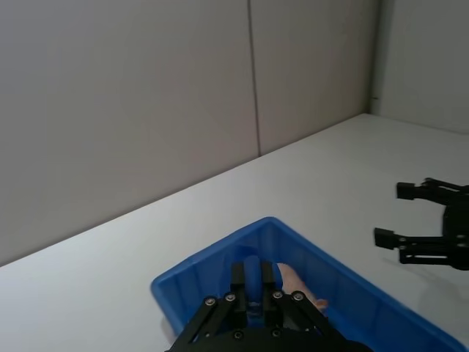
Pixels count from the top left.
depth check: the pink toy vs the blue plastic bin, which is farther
pink toy
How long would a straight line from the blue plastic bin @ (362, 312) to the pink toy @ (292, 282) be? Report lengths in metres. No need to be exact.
0.08
